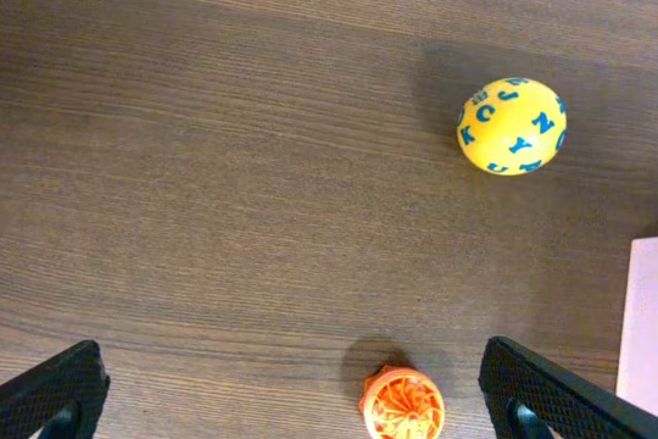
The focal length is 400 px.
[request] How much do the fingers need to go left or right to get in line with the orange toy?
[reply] Right 67mm
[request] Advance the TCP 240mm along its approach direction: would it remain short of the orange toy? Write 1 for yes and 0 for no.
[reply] 0
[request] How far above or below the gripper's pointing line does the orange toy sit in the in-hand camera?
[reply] Down 142mm
